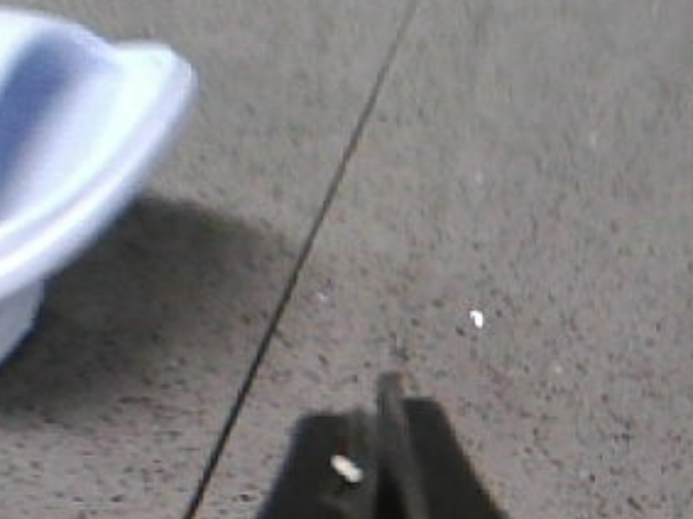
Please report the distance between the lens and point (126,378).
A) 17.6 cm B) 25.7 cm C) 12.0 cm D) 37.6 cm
D
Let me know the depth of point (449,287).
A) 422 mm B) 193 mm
A
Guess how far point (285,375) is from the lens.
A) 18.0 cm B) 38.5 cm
B
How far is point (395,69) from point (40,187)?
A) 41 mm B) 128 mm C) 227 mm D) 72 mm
C
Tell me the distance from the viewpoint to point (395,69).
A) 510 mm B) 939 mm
A
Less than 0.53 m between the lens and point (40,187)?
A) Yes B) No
A
